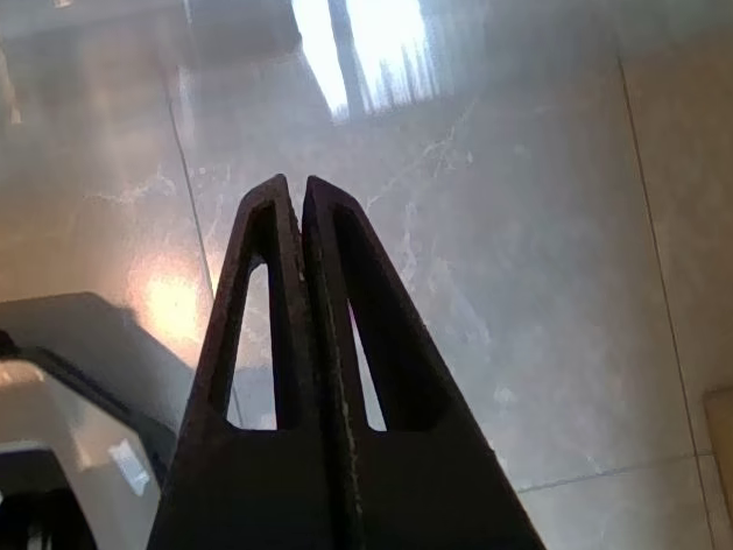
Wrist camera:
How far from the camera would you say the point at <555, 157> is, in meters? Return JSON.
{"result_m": 1.100}
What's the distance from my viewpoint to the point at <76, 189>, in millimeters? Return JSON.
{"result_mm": 1003}
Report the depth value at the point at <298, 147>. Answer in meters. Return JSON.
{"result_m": 1.044}
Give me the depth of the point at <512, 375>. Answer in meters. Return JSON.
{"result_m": 1.122}
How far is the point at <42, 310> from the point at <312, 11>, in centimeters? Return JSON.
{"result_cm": 56.8}
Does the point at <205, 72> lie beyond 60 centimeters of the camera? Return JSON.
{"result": true}
